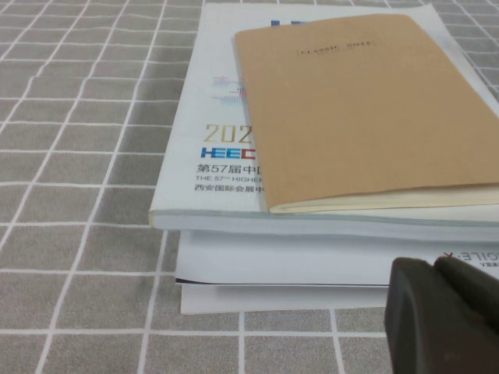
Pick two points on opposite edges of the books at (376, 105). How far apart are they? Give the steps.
Physical size ≈ 15.5 cm
Edges: (250, 118), (479, 96)
Size in pixels = sqrt((479 - 250)^2 + (118 - 96)^2) = 230 px
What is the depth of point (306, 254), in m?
0.255
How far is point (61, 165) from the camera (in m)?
0.346
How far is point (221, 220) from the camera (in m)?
0.240
